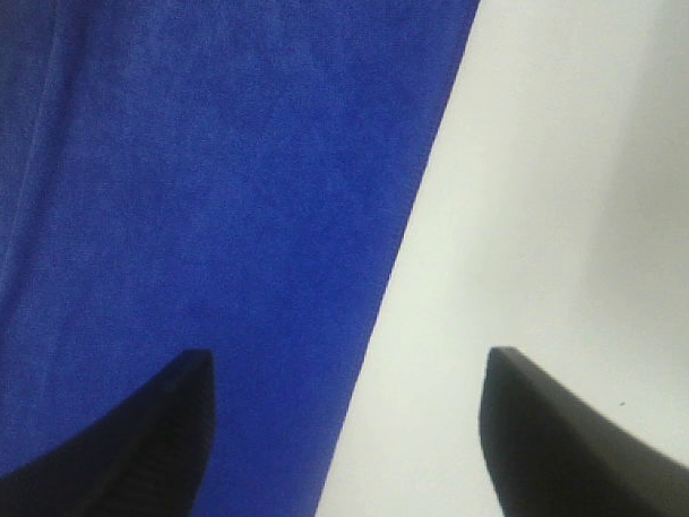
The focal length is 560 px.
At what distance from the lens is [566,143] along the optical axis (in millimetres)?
301

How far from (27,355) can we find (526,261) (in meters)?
0.325

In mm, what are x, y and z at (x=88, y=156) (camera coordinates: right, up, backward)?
(-160, 64, -357)

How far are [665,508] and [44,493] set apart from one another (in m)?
0.072

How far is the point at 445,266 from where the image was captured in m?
0.322

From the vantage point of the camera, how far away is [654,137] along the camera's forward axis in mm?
287

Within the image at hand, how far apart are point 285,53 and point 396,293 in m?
0.152

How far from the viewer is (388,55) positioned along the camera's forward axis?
311 mm

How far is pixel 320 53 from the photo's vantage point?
318mm

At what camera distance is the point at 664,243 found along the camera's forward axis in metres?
0.289

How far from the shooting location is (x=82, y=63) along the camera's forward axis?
346 mm

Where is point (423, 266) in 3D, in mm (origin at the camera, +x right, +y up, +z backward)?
(45, -4, -324)

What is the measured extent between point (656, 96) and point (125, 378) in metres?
0.350

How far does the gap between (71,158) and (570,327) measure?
0.314 m

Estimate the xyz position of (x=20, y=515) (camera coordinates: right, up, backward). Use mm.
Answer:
(-35, -28, -63)

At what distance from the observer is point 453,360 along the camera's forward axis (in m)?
0.323

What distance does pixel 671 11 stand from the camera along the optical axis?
28.3cm

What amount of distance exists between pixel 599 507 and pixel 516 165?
0.849ft
